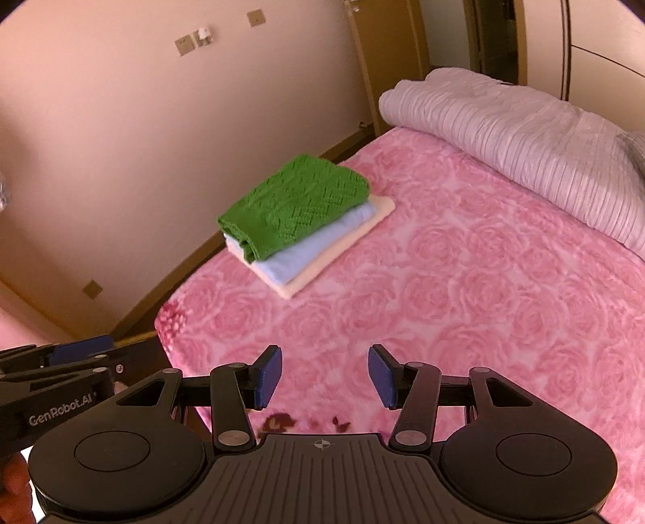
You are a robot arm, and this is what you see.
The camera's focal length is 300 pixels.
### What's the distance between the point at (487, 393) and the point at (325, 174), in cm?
58.6 cm.

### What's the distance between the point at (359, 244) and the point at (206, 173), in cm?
109.4 cm.

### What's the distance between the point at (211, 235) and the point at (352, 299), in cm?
125.9 cm.

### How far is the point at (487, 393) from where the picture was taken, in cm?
7.3 cm.

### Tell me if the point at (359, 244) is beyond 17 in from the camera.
Yes.

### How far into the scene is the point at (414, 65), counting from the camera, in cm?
164.2 cm.

